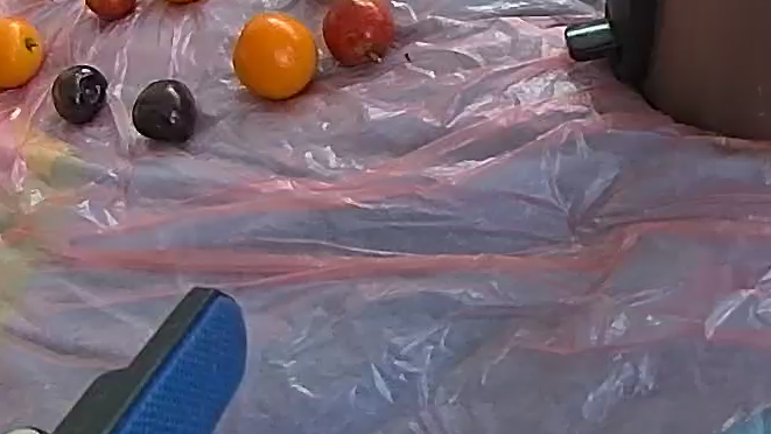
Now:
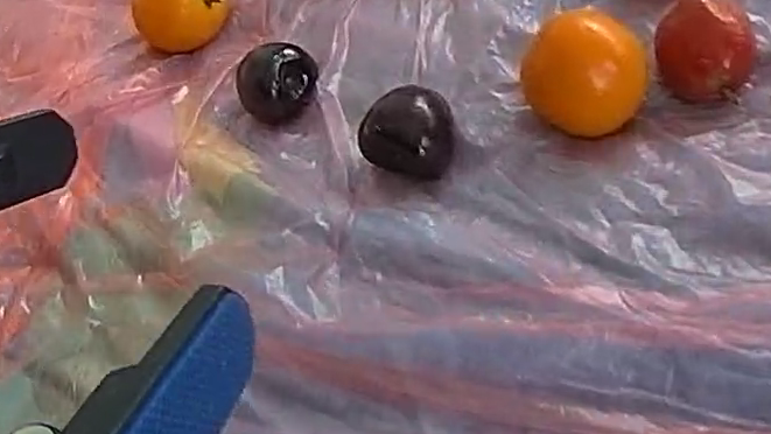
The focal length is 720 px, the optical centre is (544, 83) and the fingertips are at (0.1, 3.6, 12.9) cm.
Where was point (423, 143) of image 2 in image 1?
[173, 115]
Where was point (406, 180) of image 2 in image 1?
[168, 143]
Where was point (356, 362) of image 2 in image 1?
[137, 251]
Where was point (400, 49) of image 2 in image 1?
[161, 62]
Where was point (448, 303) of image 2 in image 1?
[189, 207]
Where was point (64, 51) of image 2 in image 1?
out of view
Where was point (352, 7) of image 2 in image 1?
[129, 38]
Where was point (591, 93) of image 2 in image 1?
[278, 68]
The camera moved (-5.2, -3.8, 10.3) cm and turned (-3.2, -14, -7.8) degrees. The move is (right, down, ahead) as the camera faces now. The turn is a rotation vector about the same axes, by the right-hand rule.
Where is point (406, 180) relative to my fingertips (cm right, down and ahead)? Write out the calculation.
Same point in image 1: (168, 143)
Lens distortion: large, but it mostly cancels out here
Corrected for the turn = (168, 143) rotated by (3.2, 14, 7.8) degrees = (369, 63)
Shift in y = 63 - 180 = -117 px
Pixels from centre = 63 - 83 = -20 px
Depth = (focal length · move down - pixels from centre · move ahead) / shift = (720 · (-3.8) - (-20) · 10.3) / (-117) = (-2736 - (-206)) / (-117) = -2530 / (-117) = 21.6 cm
Right of the camera = (x - centre x) · depth / focal length = (406 - 544) · 21.6 / 720 = -4.1 cm
Down from the camera = (y - centre y) · depth / focal length = (180 - 83) · 21.6 / 720 = 2.9 cm
Offset = (right, down, depth) - fingertips = (-4.1, 2.9, 21.6) - (0.1, 3.6, 12.9) = (-4.2, -0.7, 8.7) cm
Between the fingers? no
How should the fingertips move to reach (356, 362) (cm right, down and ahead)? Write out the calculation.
Same point in image 1: (137, 251)
Lens distortion: large, but it mostly cancels out here
Corrected for the turn = (137, 251) rotated by (3.2, 14, 7.8) degrees = (333, 155)
Shift in y = 155 - 362 = -207 px
Pixels from centre = 155 - 83 = 72 px
Depth = (focal length · move down - pixels from centre · move ahead) / shift = (720 · (-3.8) - 72 · 10.3) / (-207) = (-2736 - 741.6) / (-207) = -3477.6 / (-207) = 16.8 cm
Right of the camera ≈ -4.8 cm
Down from the camera ≈ 7.1 cm
Offset = (right, down, depth) - fingertips = (-4.8, 7.1, 16.8) - (0.1, 3.6, 12.9) = (-4.9, 3.5, 3.9) cm
Between the fingers? no
